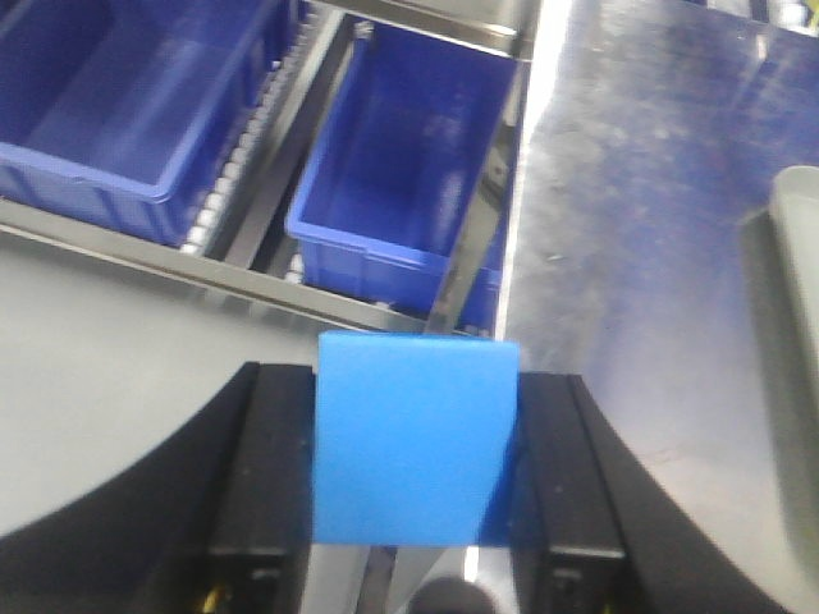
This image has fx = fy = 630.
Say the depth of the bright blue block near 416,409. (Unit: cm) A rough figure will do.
It's about 10 cm away.
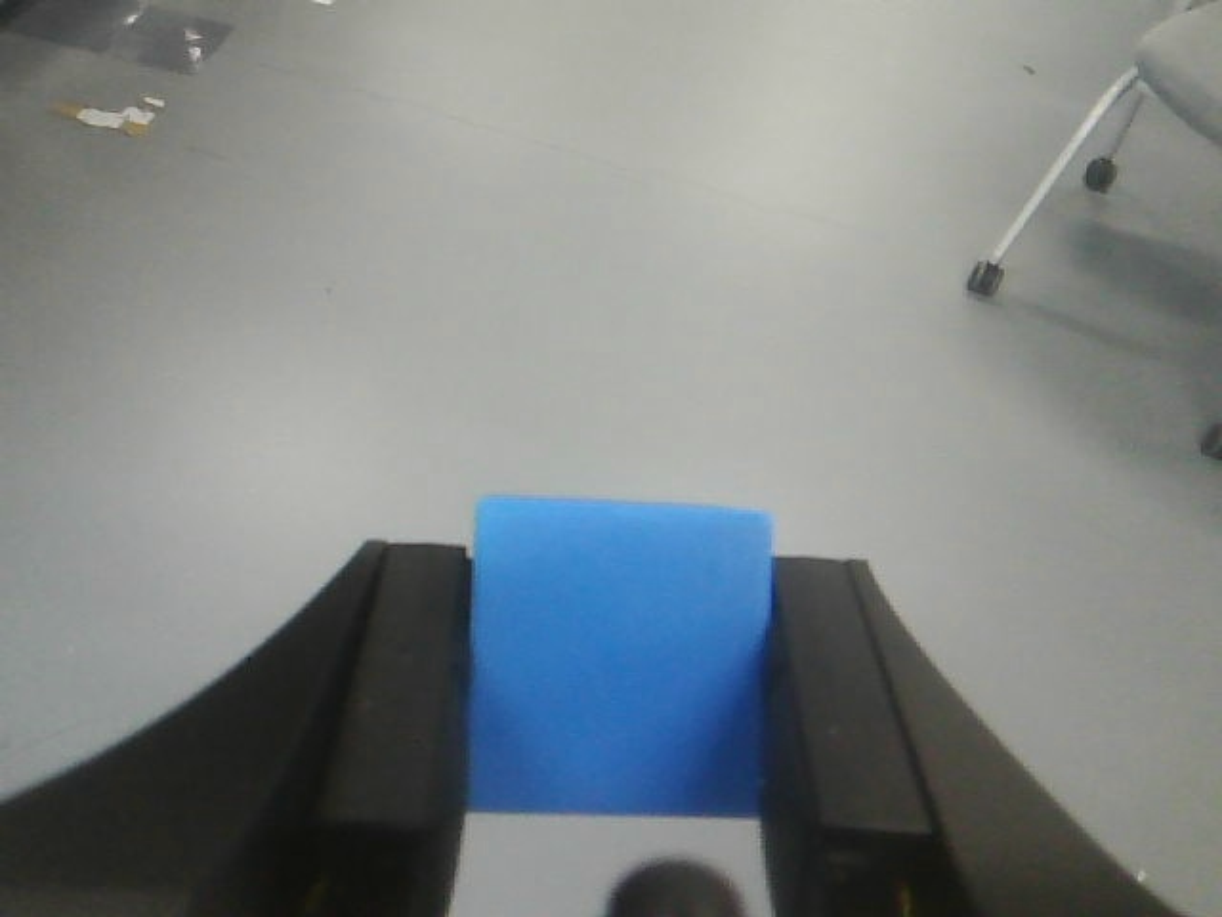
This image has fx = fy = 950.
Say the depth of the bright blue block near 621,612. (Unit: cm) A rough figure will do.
It's about 11 cm away.
